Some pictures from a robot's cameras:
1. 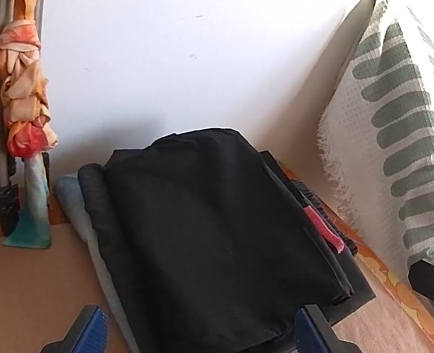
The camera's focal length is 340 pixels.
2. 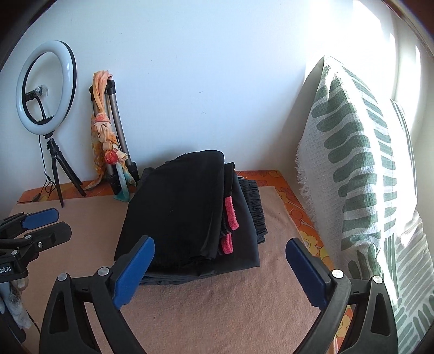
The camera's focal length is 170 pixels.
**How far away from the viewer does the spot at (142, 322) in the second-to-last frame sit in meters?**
0.237 m.

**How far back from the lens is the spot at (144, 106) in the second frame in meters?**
0.337 m.

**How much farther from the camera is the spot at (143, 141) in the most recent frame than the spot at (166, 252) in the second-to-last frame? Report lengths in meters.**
0.139 m.

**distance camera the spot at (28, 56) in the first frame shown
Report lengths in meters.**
0.224 m.

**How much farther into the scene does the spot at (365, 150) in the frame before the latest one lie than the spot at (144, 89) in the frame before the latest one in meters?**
0.135 m.

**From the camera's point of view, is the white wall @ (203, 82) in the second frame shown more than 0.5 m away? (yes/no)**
No.

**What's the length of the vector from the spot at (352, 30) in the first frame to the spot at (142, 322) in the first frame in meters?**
0.582 m.

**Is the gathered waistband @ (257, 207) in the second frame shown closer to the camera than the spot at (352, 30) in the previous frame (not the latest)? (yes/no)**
Yes.

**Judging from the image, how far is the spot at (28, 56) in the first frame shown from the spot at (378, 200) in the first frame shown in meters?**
0.544 m.

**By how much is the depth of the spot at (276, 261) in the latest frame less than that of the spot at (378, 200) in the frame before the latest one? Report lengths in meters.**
0.247 m.

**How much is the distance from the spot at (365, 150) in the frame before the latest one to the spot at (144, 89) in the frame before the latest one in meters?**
0.374 m.

